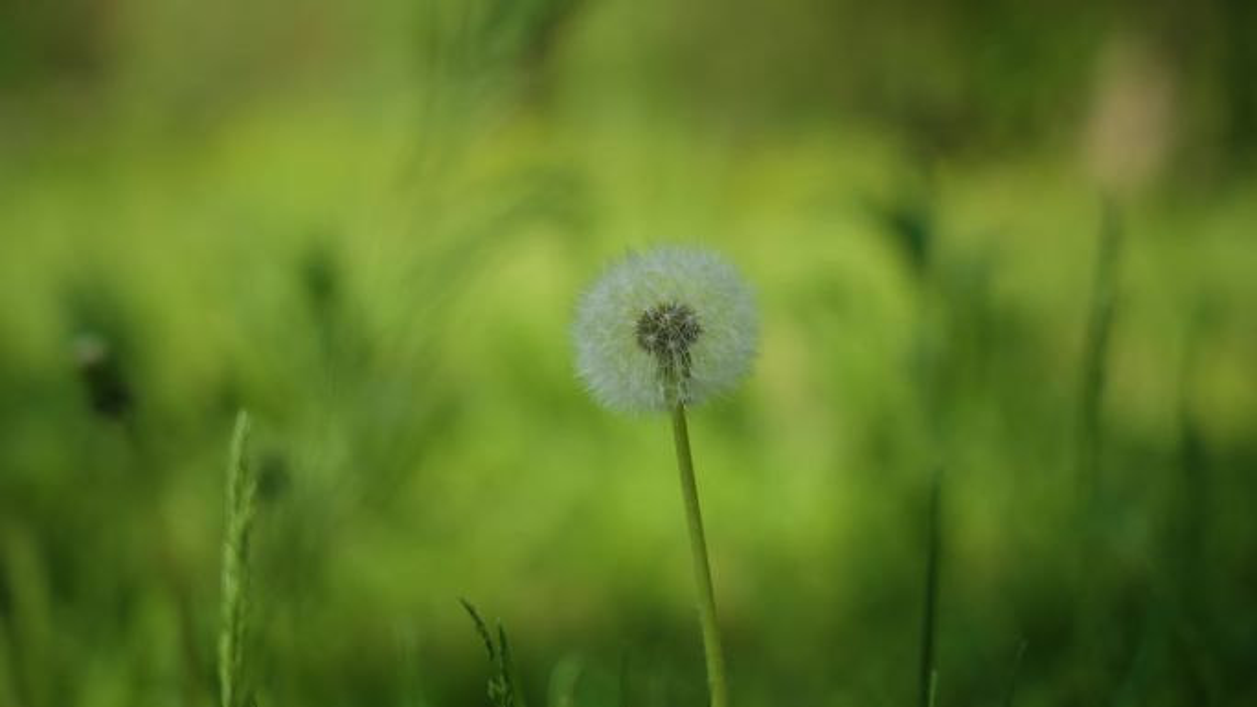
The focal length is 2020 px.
Find the true width of the white dandelion seed located at <666, 331>.
A) 2.7 cm
B) 7.2 cm
C) 4.4 cm
Answer: C
